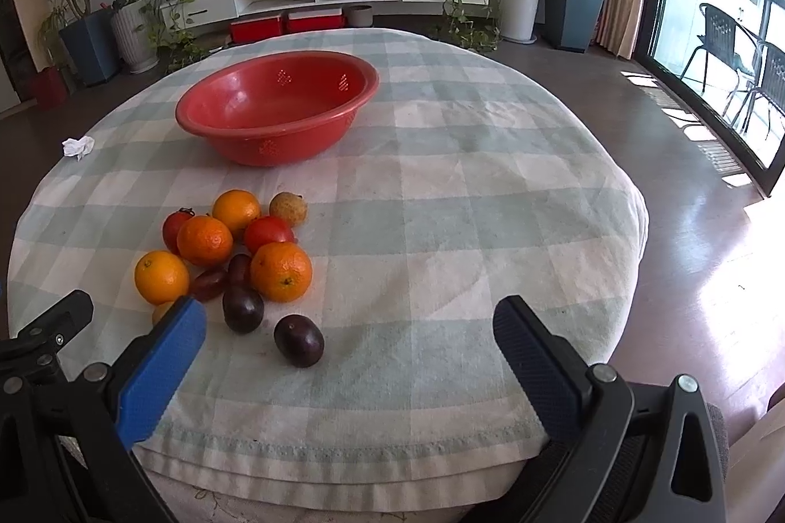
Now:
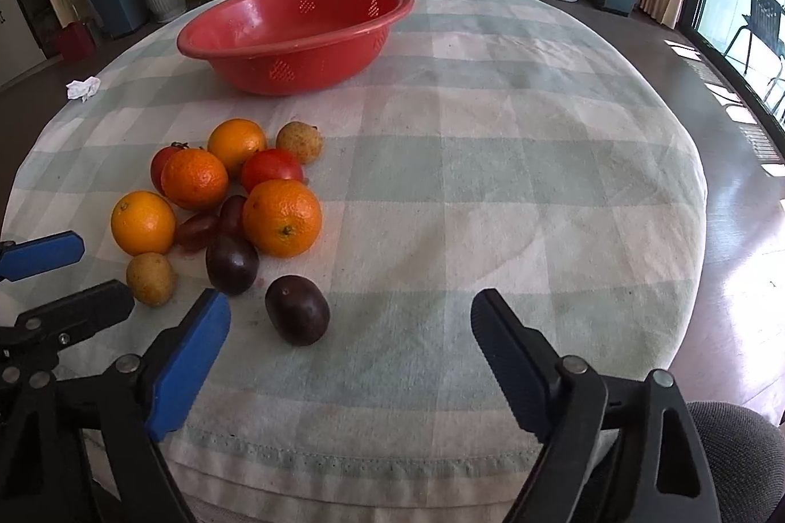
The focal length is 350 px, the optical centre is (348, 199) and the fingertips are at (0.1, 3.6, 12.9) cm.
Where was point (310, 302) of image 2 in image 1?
[310, 333]
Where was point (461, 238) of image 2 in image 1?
[421, 280]
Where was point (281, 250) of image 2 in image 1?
[282, 296]
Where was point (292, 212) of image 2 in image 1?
[290, 267]
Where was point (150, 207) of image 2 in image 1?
[170, 264]
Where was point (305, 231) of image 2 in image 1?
[301, 281]
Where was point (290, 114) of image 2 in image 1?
[276, 183]
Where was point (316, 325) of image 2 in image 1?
[314, 350]
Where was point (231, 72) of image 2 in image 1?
[225, 148]
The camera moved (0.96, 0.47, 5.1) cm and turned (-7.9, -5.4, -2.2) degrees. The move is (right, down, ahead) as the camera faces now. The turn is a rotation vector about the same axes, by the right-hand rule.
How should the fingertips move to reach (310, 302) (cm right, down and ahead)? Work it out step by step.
Match in image 1: (310, 333)
Lens distortion: small
With the camera's turn undone = (310, 333) rotated by (7.9, 5.4, 2.2) degrees = (340, 279)
Shift in x = 340 − 310 = 30 px
Pixels from centre = 340 − 348 = -8 px
Depth = (focal length × move right − pixels from centre × move ahead) / shift = (350 × 0.96 − (-8) × 5.1) / 30 = (336 − (-40.8)) / 30 = 376.8 / 30 = 12.6 cm
Right of the camera = (x − centre x) × depth / focal length = (310 − 348) × 12.6 / 350 = -1.4 cm
Down from the camera = (y − centre y) × depth / focal length = (302 − 199) × 12.6 / 350 = 3.7 cm
Offset = (right, down, depth) − fingertips = (-1.4, 3.7, 12.6) − (0.1, 3.6, 12.9) = (-1.5, 0.1, -0.3) cm
Is that point where the fingertips would close? yes
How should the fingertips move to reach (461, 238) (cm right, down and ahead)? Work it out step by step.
Match in image 1: (421, 280)
Lens distortion: small
With the camera's turn undone = (421, 280) rotated by (7.9, 5.4, 2.2) degrees = (452, 235)
Shift in x = 452 − 461 = -9 px, too small to triangulate
Depth by eye ≈ 16.8 cm
Right of the camera ≈ 5.6 cm
Down from the camera ≈ 2.0 cm
Offset = (right, down, depth) − fingertips = (5.6, 2.0, 16.8) − (0.1, 3.6, 12.9) = (5.5, -1.6, 3.9) cm
Is that point where the fingertips would close? no
